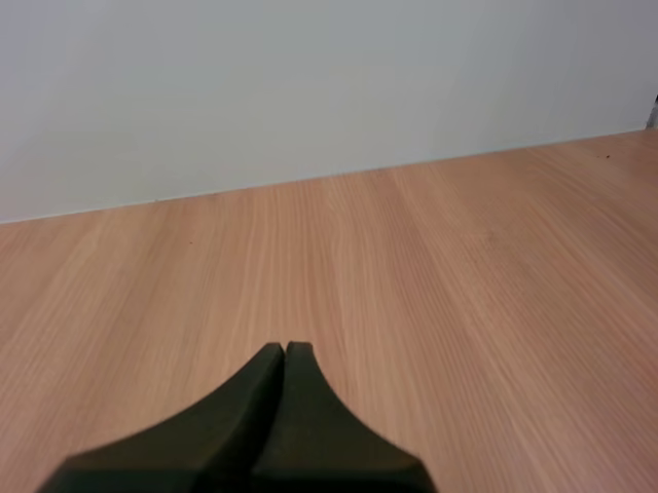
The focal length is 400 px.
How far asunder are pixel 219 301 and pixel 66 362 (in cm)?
11.6

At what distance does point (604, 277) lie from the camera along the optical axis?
0.963 ft

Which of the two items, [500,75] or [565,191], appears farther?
[500,75]

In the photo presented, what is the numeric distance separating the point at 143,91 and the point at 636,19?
518 millimetres

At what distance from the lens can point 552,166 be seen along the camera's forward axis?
436 millimetres

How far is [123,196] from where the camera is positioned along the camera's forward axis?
47.5 cm

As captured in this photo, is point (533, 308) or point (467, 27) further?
point (467, 27)

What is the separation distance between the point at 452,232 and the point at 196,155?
0.294 metres

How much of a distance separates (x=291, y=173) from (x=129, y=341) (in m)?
0.263

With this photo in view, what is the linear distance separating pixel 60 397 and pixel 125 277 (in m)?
0.125

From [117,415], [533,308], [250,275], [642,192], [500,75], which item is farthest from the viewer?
[500,75]

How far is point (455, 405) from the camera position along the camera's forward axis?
0.746ft

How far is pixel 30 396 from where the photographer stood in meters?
0.266

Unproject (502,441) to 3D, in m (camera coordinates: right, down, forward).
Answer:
(0.090, 0.101, 0.208)

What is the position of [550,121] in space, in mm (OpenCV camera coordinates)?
(260, -153, 469)

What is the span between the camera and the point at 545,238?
13.31 inches

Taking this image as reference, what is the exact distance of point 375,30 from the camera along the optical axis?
39.4cm

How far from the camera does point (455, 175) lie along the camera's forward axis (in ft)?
1.470

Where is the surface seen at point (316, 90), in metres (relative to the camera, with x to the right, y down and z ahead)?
(-0.016, -0.171, 0.424)

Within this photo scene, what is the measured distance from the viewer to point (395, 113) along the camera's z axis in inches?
17.57

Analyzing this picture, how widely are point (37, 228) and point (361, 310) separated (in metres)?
0.406

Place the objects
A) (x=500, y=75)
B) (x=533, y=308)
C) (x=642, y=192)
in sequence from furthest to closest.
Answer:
1. (x=500, y=75)
2. (x=642, y=192)
3. (x=533, y=308)
